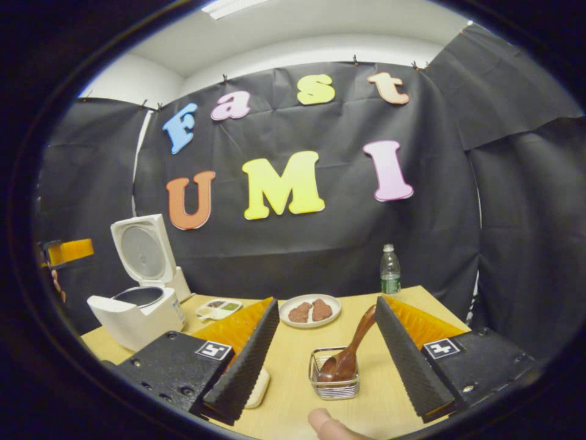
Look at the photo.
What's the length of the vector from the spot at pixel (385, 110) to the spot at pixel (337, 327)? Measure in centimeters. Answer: 105.0
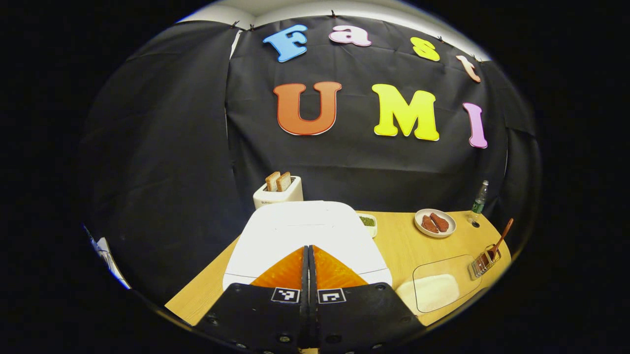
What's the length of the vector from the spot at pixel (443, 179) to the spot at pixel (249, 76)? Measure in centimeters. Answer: 121.6
